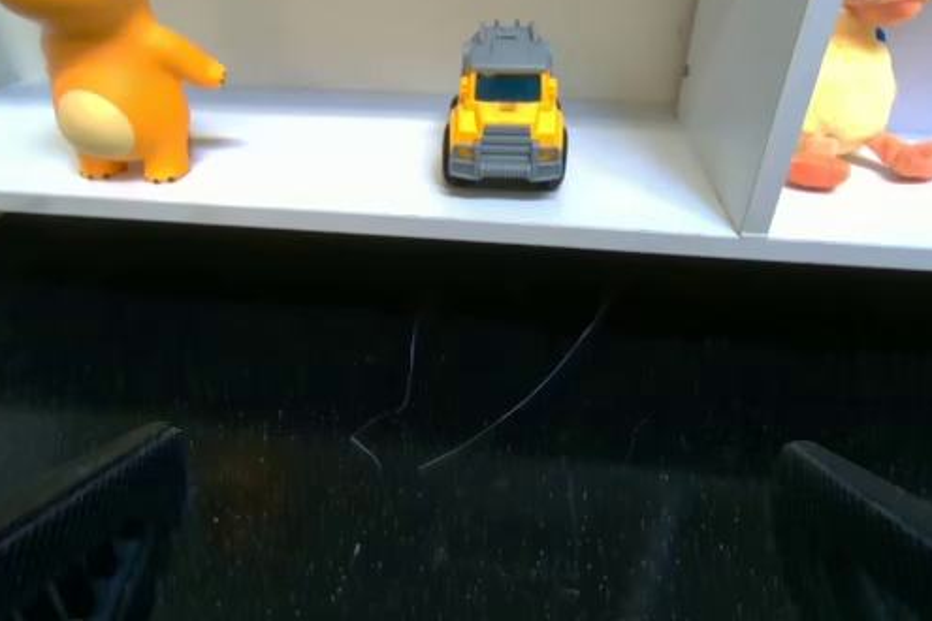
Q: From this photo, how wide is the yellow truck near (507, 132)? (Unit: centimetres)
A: I'd put it at 5.2 cm.
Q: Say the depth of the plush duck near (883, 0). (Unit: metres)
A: The depth is 0.299 m.
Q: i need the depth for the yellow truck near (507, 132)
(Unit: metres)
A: Roughly 0.290 m.
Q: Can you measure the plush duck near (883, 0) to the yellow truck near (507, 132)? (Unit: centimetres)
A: I get 20.0 cm.
